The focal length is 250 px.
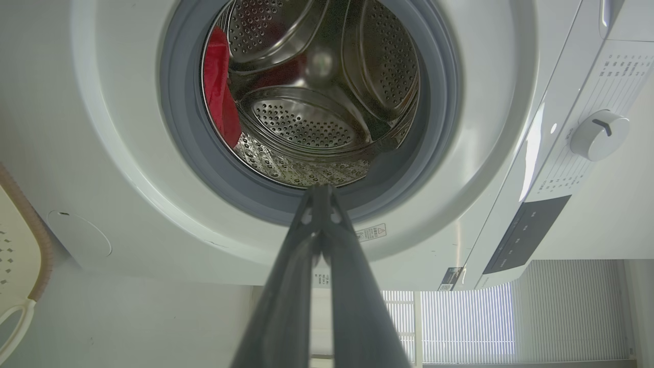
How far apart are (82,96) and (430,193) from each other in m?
0.436

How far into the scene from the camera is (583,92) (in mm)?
247

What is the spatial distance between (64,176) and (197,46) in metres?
0.277

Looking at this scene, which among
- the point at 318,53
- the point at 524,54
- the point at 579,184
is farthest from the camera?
the point at 318,53

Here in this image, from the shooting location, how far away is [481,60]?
0.248 metres

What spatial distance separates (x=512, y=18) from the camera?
22.1 centimetres

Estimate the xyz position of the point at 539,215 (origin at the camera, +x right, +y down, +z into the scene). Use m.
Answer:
(0.301, 0.053, 0.344)

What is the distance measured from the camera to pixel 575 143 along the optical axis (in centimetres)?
27.6

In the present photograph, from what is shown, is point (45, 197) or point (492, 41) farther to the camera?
point (45, 197)

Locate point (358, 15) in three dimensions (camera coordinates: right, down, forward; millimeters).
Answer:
(75, -374, 567)

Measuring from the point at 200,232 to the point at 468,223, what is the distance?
392mm

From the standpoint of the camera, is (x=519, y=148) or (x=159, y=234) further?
(x=159, y=234)

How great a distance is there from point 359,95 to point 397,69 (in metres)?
0.110

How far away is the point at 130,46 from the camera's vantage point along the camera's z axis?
0.260 metres

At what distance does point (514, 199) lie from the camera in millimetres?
321

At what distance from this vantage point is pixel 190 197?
365 mm

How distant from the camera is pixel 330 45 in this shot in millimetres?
600

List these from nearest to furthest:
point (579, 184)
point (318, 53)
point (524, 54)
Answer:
point (524, 54) < point (579, 184) < point (318, 53)

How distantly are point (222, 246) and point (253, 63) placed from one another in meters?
0.470

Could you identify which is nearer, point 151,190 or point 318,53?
point 151,190

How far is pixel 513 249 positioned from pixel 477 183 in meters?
0.149

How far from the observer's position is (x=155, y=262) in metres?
0.426

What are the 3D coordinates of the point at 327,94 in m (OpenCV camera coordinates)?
(0.005, -0.225, 0.671)
